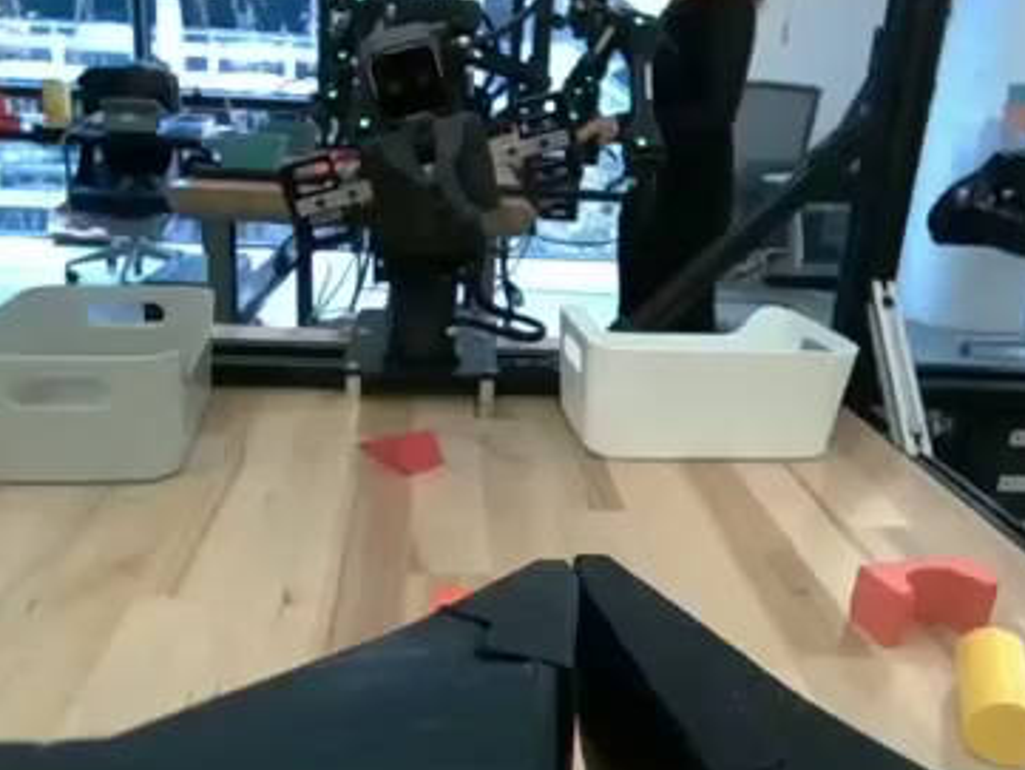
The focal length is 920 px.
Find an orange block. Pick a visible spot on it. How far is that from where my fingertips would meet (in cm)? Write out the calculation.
Where the fingertips would meet: at (569, 599), depth ~ 11.0 cm
Orange block: at (912, 595), depth ~ 43.9 cm
Forward = object depth - fingertip depth = 43.9 - 11.0 = 32.9 cm
Right of the fingertips ~ 19.5 cm
Down from the fingertips ~ 5.6 cm
Distance = sqrt(forward**2 + right**2 + down**2) = sqrt(32.9**2 + 19.5**2 + 5.6**2) = 38.7 cm
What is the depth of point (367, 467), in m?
0.618
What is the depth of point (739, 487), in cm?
62.0
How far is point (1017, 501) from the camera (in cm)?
82.0
